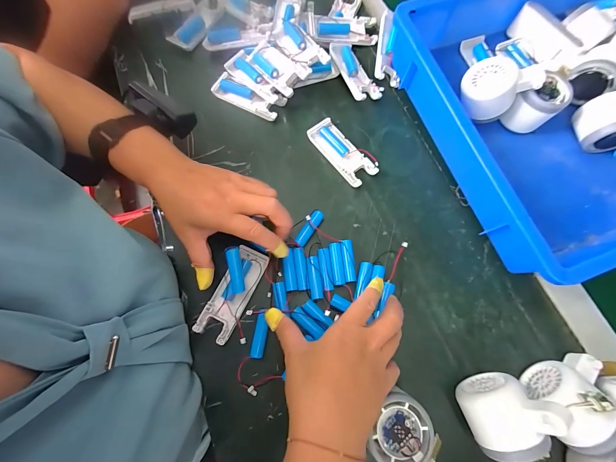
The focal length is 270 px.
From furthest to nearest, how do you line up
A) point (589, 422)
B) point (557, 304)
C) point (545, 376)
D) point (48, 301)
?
point (557, 304) → point (545, 376) → point (589, 422) → point (48, 301)

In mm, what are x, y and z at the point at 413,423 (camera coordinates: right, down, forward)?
(93, 171, 236)

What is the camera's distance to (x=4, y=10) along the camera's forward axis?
0.322 metres

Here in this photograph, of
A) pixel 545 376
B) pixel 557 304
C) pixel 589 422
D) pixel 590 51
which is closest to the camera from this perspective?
pixel 589 422

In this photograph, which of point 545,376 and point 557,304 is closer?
point 545,376

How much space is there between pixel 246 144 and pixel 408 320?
0.309 m

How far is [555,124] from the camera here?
0.370 m

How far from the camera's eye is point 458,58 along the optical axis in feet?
1.294

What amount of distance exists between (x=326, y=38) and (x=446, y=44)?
17.6 cm

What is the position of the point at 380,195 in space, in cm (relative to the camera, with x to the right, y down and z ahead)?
(9.5, -4.7, 35.0)

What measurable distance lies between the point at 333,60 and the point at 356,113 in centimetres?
8.9

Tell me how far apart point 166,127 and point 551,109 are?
17.87 inches

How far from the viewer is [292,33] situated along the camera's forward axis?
1.248 ft

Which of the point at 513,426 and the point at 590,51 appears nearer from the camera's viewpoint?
the point at 513,426

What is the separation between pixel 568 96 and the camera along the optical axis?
1.073ft

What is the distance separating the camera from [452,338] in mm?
302

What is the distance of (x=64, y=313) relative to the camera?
0.186m

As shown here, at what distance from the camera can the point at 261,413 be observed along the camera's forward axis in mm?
277

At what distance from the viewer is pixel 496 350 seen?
0.971 ft

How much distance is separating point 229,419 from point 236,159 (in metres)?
0.307

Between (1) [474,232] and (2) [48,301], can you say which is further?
(1) [474,232]

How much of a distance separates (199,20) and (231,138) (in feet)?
0.709

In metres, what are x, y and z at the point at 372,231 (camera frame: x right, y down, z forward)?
(0.082, 0.000, 0.336)
